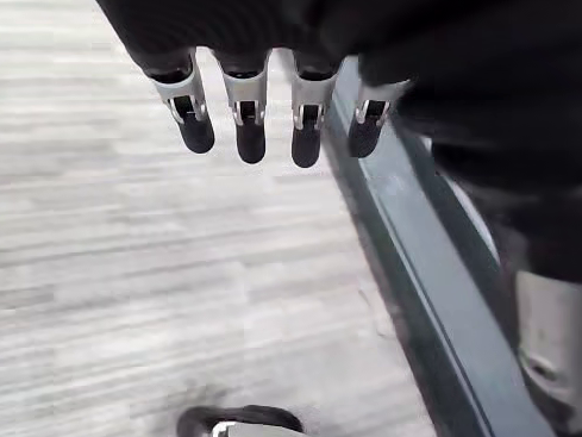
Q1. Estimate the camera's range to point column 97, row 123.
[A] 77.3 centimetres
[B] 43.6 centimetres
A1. A

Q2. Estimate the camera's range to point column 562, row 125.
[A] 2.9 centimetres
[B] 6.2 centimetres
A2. B

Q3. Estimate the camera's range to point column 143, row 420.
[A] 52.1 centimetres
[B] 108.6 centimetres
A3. A

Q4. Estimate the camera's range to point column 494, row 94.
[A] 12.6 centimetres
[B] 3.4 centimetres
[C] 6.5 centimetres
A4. C

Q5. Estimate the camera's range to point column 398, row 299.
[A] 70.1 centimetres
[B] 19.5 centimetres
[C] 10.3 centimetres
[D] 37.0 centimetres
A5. A

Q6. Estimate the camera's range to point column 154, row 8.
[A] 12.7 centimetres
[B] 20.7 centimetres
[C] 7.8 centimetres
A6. C

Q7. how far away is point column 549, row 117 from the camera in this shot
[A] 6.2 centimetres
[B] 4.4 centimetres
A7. A

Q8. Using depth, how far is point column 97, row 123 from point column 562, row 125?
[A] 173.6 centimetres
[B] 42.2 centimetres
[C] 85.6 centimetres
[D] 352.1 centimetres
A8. C

